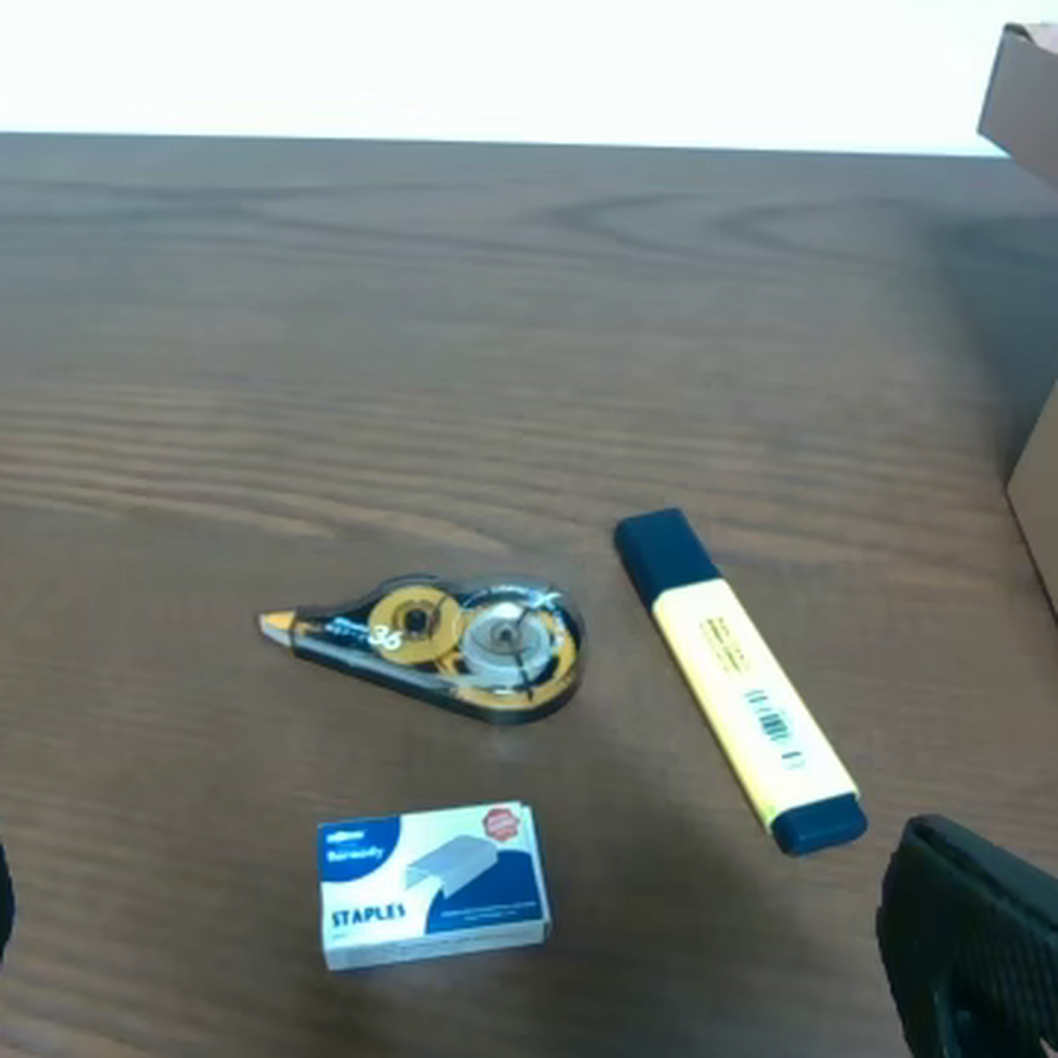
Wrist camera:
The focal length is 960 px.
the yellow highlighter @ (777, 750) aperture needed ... 2.4 centimetres
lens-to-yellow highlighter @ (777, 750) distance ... 24.6 centimetres
